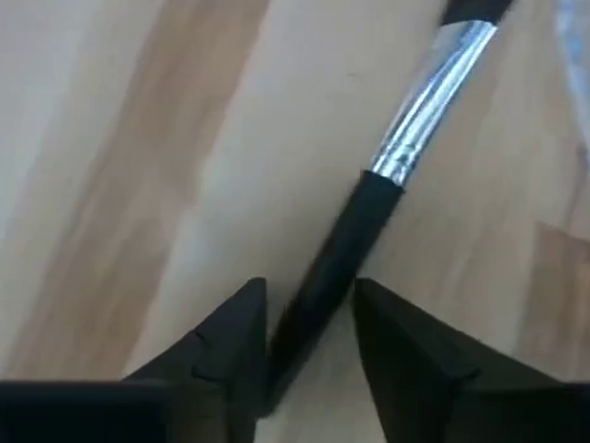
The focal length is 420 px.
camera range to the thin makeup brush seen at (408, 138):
11 cm.
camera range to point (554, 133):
12 cm.
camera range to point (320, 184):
11 cm.
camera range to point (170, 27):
11 cm.
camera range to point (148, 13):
11 cm.
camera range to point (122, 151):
11 cm.
